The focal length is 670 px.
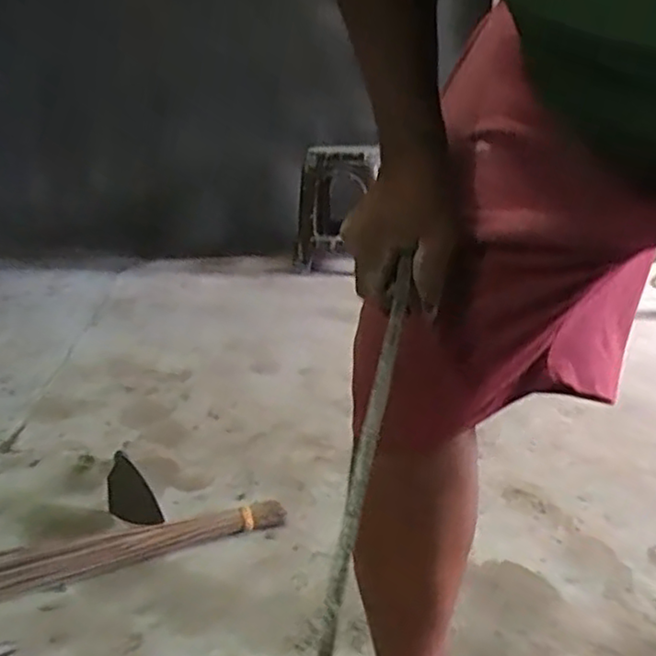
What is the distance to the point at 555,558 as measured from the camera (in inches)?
40.59

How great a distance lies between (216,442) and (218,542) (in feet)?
1.39

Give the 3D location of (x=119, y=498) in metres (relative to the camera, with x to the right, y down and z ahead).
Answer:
(-0.387, 0.316, 1.230)

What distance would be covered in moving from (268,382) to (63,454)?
610mm

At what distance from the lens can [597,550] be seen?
106.4cm

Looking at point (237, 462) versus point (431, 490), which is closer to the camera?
point (431, 490)

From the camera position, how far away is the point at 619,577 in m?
1.00

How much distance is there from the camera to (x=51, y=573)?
101.3cm

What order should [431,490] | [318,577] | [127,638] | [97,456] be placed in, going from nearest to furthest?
[431,490]
[127,638]
[318,577]
[97,456]

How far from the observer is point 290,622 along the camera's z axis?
92.4cm

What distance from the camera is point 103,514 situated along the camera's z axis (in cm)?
118.7

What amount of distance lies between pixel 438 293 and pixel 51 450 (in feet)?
3.94

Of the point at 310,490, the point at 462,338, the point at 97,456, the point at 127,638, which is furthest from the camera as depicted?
the point at 97,456

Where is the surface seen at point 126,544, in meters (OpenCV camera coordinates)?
(-0.329, 0.353, 1.080)

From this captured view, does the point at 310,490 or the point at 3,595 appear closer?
the point at 3,595

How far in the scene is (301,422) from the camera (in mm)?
1583

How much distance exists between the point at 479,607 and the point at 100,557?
0.59 metres

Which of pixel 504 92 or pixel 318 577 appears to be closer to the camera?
pixel 504 92

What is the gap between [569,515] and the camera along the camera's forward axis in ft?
3.79

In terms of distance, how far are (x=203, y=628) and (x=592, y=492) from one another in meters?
0.77

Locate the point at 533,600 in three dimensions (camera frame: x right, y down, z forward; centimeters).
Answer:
(29.3, 38.9, 94.8)

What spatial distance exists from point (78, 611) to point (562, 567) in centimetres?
72.0

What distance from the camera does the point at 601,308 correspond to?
615 mm
